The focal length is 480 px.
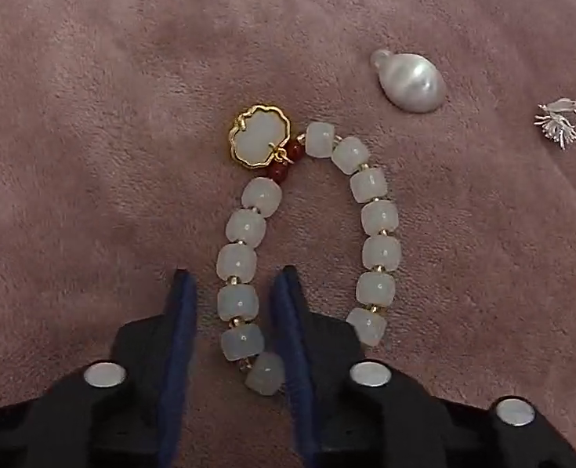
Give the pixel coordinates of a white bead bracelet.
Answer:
(304, 242)

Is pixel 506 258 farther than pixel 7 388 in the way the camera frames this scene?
Yes

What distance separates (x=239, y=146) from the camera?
0.433 ft

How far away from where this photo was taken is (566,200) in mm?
155

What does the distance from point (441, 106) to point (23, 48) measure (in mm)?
140

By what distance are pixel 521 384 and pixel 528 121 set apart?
9.7 cm

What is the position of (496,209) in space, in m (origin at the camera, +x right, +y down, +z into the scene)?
(0.068, -0.006, 0.146)

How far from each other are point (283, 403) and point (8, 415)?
0.06 m

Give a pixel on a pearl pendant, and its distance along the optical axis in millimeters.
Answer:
(406,81), 149 millimeters

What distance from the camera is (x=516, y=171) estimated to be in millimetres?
154

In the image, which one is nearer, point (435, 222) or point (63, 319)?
point (63, 319)

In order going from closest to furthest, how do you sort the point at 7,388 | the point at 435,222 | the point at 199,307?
the point at 7,388 < the point at 199,307 < the point at 435,222

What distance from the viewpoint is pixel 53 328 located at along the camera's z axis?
0.10 m

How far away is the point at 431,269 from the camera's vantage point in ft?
0.43

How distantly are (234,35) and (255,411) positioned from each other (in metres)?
0.11

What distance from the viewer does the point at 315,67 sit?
149mm

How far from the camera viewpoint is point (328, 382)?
0.08 m

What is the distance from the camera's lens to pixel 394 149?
14.5 centimetres

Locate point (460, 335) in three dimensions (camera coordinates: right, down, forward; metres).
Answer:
(0.048, 0.029, 0.126)
